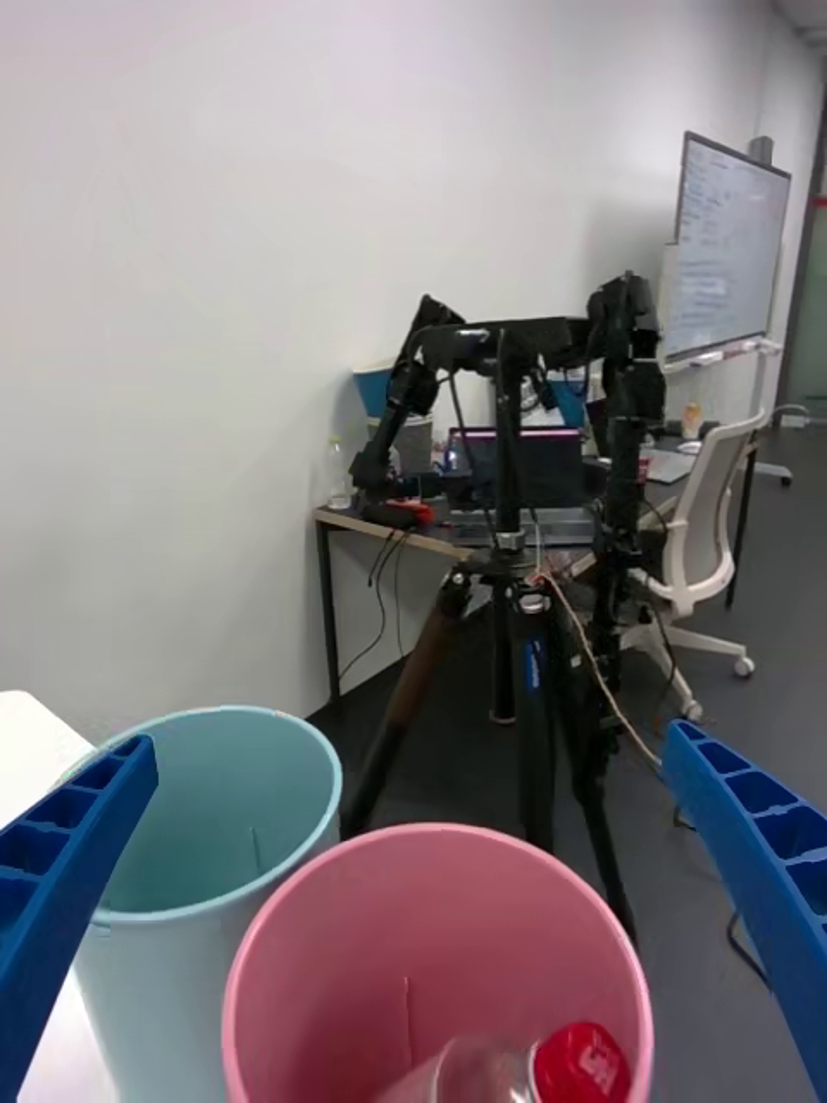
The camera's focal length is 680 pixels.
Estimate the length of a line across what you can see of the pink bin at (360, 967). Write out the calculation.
Real span: about 16.3 cm
Edge pixels: (235, 963), (638, 963)
Apparent span = 638 - 235 = 403 px
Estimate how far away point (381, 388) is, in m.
1.852
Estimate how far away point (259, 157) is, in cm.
158.2
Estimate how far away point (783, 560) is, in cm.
327.6
